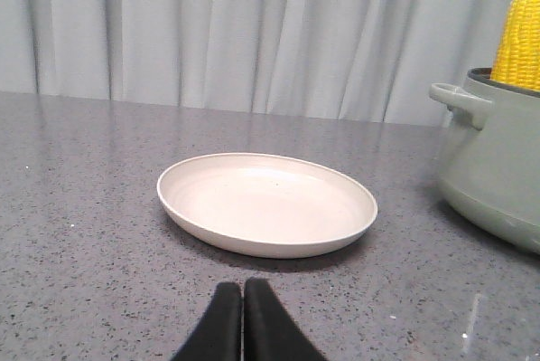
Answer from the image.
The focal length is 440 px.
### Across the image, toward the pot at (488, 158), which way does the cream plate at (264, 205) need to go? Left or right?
right

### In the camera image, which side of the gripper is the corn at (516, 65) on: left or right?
right

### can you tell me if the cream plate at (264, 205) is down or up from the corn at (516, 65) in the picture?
down

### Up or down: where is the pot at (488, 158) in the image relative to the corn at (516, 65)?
down

